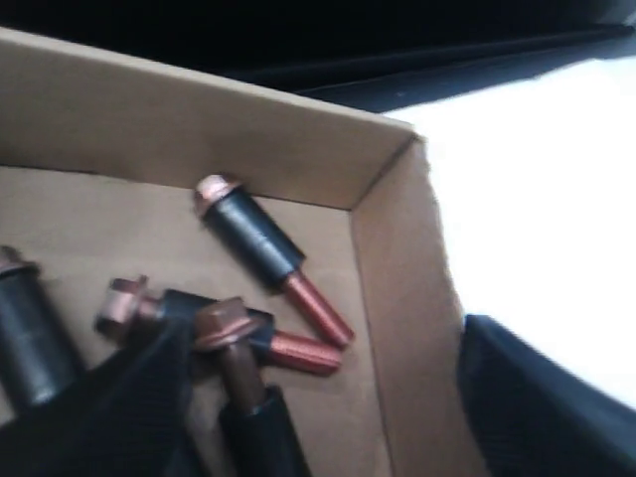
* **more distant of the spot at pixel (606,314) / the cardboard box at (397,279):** The spot at pixel (606,314)
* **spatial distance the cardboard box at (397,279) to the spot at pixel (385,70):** 16.0 centimeters
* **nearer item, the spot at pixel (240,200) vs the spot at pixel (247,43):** The spot at pixel (240,200)
